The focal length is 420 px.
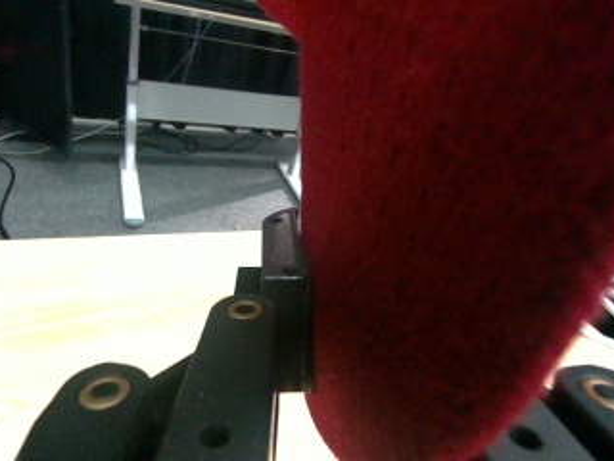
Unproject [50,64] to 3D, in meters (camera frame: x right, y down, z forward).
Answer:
(-0.845, -0.549, 1.301)

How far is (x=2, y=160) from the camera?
1.433m

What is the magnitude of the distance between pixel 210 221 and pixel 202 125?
85.1 cm

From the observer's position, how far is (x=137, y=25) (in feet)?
3.883

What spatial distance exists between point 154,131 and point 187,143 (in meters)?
0.173

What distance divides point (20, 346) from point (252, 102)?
1496mm

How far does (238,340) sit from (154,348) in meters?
0.317

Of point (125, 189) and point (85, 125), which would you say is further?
point (85, 125)

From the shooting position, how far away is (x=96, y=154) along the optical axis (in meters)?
1.646

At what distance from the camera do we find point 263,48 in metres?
1.587

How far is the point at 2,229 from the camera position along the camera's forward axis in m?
1.161

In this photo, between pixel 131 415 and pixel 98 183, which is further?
pixel 98 183

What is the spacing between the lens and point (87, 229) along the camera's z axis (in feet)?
4.160

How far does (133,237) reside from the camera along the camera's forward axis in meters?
0.455

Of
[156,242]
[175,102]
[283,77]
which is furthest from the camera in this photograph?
[283,77]

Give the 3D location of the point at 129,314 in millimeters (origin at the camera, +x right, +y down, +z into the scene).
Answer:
(-162, 76, 368)

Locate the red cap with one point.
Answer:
[482, 214]

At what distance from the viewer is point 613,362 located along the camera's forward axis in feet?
1.697
